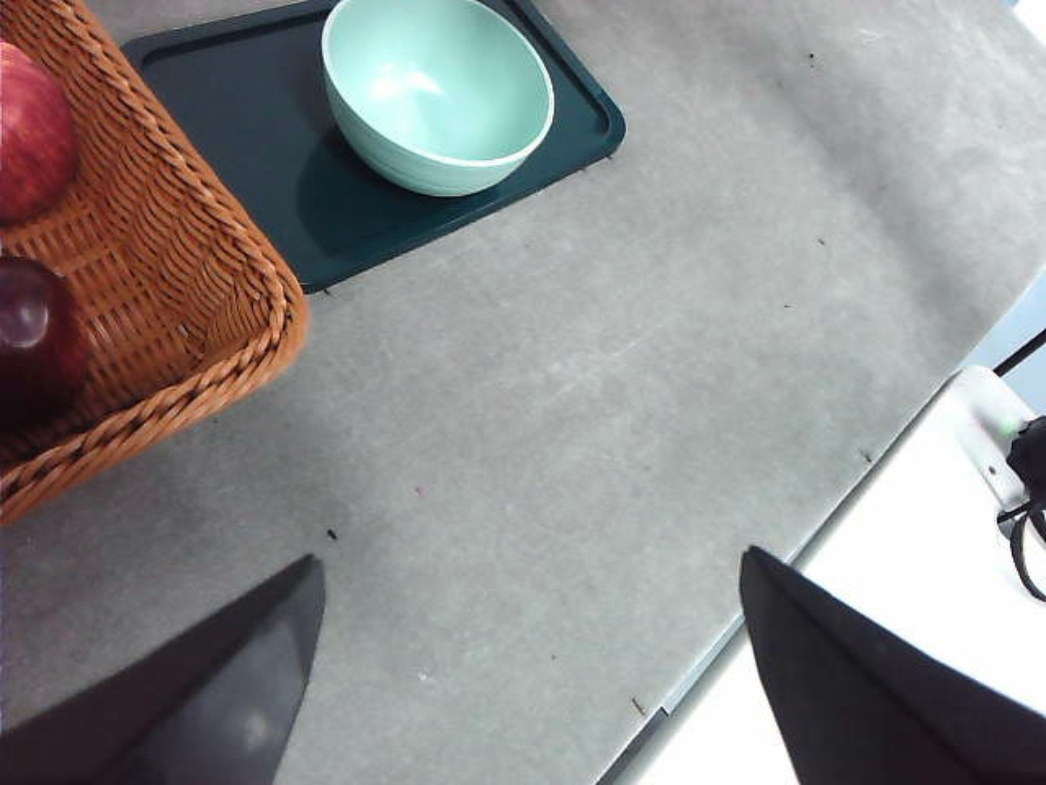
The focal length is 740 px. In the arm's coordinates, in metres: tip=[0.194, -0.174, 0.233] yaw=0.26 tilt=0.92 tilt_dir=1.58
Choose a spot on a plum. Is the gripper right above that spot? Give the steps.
Plum: at (33, 336)
Spot straight below the gripper: (375, 721)
Error right in the picture ≈ -0.137 m
Error up in the picture ≈ 0.109 m
Picture right, in the arm's axes = (cos(yaw), sin(yaw)) = (cos(0.26), sin(0.26)) = (0.966, 0.257)
Picture up, in the arm's axes = (-sin(yaw), cos(yaw)) = (-0.257, 0.966)
Move = error right * picture right + error up * picture up = -0.137 * (0.966, 0.257) + 0.109 * (-0.257, 0.966) = (-0.160, 0.070) m
Goal = tip + move = (0.194, -0.174) + (-0.160, 0.070) = (0.034, -0.104) m
Distance to move = sqrt((-0.160)^2 + 0.070^2) = 0.175 m
Lined up (within 0.02 m)? 0.175 >= 0.02, so no
